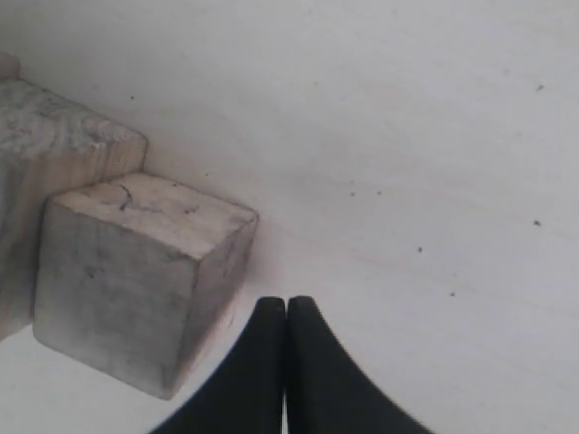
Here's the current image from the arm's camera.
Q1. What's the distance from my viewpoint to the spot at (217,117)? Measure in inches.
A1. 5.3

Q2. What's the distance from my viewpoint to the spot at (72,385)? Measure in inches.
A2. 7.2

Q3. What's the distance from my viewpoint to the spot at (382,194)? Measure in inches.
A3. 5.0

